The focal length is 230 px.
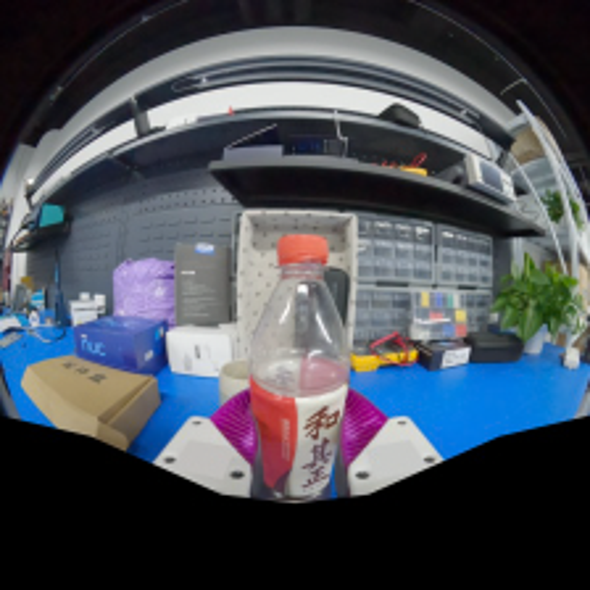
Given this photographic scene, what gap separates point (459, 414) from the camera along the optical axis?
0.859ft

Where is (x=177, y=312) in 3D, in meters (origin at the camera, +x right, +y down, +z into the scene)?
(-0.275, 0.043, 0.483)

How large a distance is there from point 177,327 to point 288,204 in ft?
1.643

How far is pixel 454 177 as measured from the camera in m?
0.444

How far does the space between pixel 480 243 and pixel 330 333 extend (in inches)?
29.88

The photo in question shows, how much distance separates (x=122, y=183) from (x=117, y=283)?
599 millimetres

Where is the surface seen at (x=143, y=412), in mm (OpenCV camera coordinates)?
(-211, 163, 231)

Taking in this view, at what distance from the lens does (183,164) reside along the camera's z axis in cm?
70.4

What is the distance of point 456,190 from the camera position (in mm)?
411

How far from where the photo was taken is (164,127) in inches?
26.07

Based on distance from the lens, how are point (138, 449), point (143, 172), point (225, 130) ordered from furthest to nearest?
1. point (143, 172)
2. point (225, 130)
3. point (138, 449)

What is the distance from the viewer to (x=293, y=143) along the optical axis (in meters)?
0.561

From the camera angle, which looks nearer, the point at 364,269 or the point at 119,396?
the point at 119,396

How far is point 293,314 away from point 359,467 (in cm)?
7.1

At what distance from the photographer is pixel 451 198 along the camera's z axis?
1.531ft

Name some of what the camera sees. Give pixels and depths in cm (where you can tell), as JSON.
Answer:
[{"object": "cardboard box", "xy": [90, 399]}, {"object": "blue tabletop", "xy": [475, 401], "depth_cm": 28.5}, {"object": "green plant", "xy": [541, 304]}, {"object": "white box", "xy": [198, 348], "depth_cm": 42.6}, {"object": "blue box", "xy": [119, 341], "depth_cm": 31.5}]

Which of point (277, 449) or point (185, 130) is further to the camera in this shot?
point (185, 130)

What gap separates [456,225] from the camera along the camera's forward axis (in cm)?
70.2
